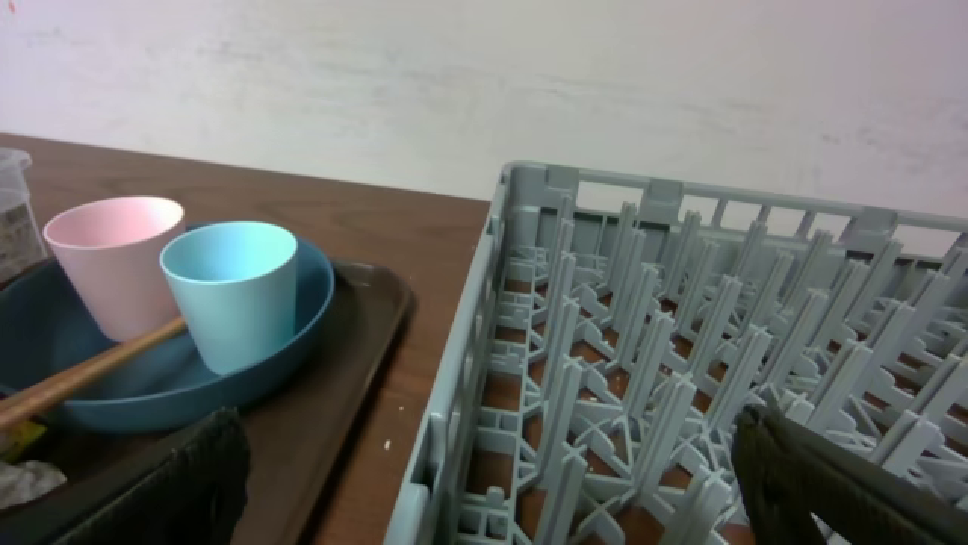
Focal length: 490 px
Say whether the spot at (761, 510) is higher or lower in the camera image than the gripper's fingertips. lower
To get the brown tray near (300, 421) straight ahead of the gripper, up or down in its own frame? down
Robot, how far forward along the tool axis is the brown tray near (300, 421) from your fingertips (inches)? 6.4in
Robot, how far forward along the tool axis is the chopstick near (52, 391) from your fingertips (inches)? 4.5in
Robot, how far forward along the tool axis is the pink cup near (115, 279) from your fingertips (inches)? 7.7in
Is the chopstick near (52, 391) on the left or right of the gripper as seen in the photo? left
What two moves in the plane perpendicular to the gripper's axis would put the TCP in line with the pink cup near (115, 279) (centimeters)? left by 22.5cm and down by 5.8cm
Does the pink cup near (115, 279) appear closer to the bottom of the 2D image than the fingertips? no
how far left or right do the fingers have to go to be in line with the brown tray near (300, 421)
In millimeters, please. left by 111mm
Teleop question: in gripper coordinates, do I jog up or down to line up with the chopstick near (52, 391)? down
